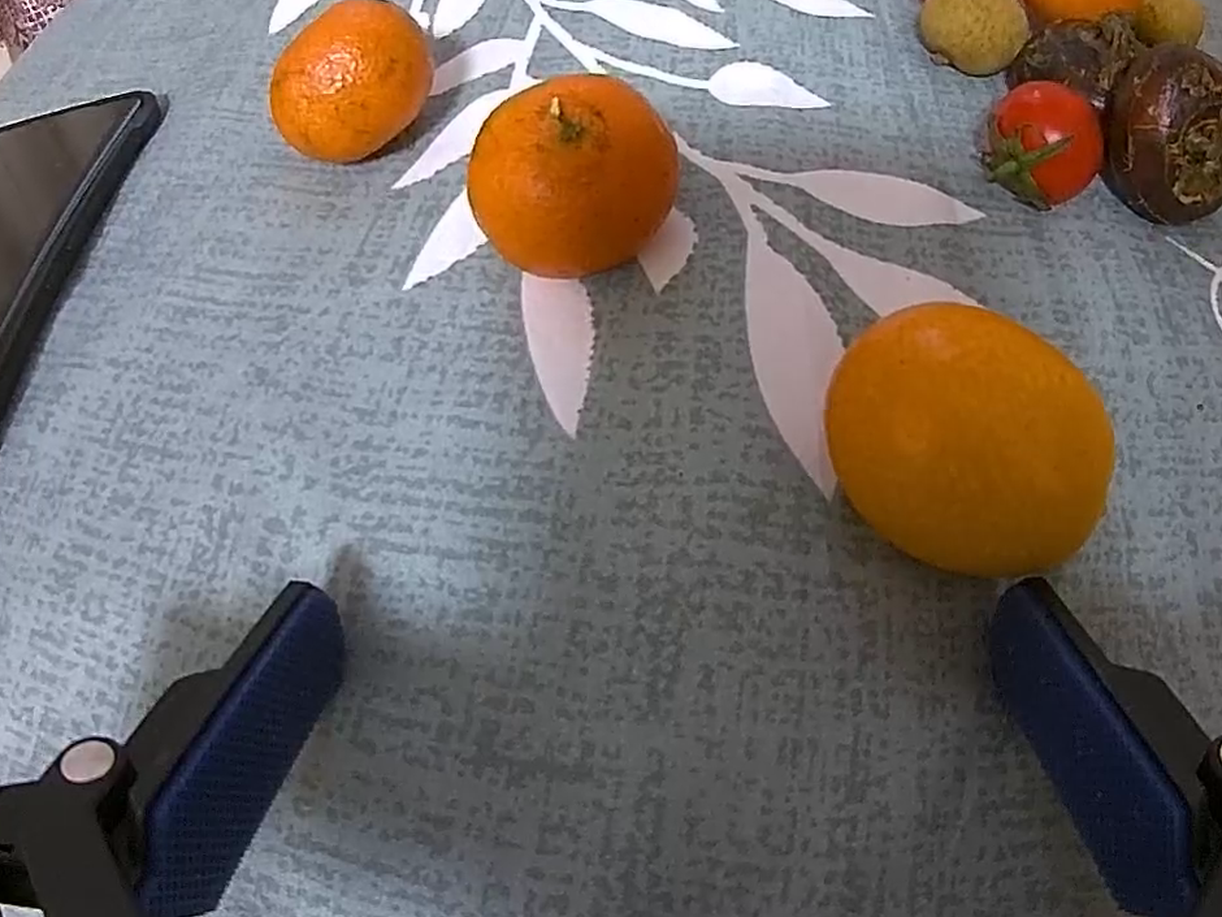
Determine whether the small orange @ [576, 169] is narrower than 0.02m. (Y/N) N
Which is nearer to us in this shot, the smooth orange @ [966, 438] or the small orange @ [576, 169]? the smooth orange
